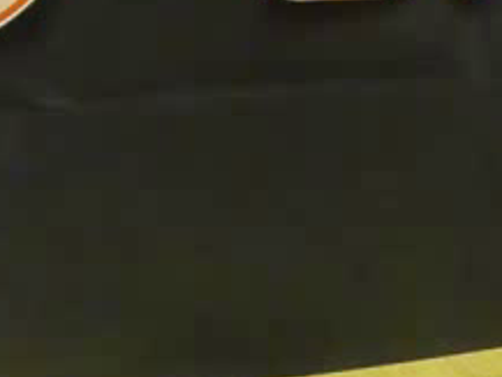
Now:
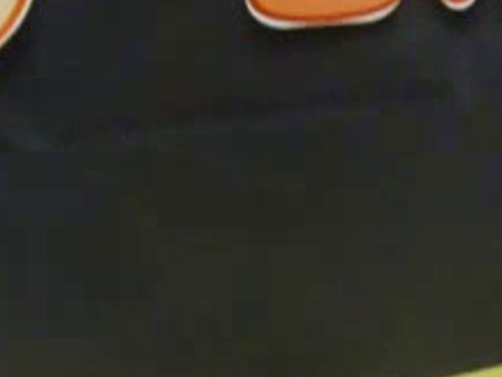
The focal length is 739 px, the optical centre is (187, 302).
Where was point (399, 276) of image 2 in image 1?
[406, 250]
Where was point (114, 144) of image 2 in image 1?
[129, 107]
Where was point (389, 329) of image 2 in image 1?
[395, 303]
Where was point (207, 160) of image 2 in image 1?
[219, 126]
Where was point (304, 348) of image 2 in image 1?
[309, 316]
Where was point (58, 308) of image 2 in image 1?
[70, 265]
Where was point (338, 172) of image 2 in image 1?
[348, 143]
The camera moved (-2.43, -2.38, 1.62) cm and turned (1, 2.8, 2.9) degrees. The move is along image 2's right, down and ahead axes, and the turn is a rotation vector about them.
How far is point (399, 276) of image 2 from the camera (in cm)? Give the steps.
Match in image 1: (406, 250)
Lens distortion: too large to triangulate
Estimated depth ≈ 61.1 cm
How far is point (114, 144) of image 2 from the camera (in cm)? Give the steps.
Match in image 1: (129, 107)
Lens distortion: too large to triangulate
Estimated depth ≈ 50.7 cm
